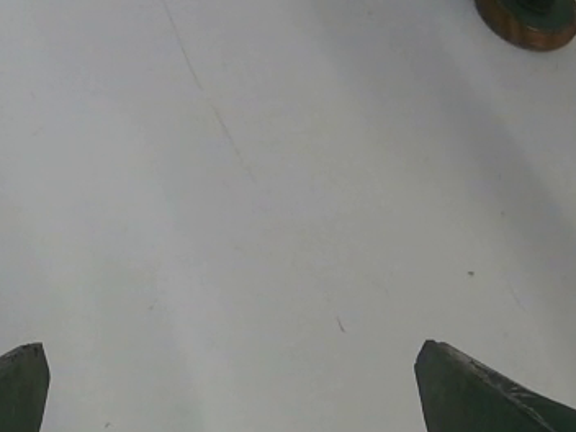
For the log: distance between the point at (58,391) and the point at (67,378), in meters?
From the point at (58,391) to the point at (67,378) it is 0.009 meters.
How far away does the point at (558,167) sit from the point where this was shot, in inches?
From the lens, the point at (558,167) is about 20.1 inches away.
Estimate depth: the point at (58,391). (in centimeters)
The point at (58,391) sits 33.4 centimeters from the camera.
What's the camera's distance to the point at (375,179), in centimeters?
The camera sees the point at (375,179) at a depth of 45.7 centimeters.
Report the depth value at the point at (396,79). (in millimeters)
The depth of the point at (396,79) is 501 millimeters.
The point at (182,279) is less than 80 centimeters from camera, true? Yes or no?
Yes.
